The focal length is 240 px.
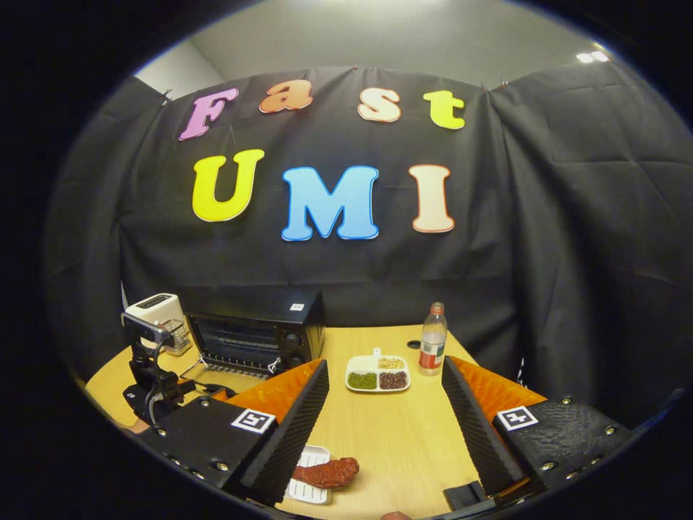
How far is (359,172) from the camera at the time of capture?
0.759 metres

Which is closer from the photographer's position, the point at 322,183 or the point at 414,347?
the point at 414,347

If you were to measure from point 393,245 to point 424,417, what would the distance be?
0.601 m

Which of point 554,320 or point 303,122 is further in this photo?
point 303,122

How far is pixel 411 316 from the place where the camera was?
78.6 cm

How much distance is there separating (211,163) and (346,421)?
3.377 ft

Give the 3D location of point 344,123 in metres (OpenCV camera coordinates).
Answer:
(-0.029, -0.578, 0.738)

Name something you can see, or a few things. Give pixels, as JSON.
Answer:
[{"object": "reddish lumpy food", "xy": [327, 473]}]

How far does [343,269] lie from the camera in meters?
0.789

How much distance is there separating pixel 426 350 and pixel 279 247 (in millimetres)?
591

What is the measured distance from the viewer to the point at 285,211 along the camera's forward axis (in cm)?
77.5

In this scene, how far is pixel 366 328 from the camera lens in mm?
754

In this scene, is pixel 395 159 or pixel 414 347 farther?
pixel 395 159

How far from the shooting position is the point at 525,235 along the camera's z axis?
0.638 m

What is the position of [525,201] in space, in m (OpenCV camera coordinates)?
(0.636, -0.252, 0.632)

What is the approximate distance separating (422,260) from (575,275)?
0.541 meters

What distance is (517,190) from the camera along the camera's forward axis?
66.4 cm

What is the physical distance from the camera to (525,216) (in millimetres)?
634
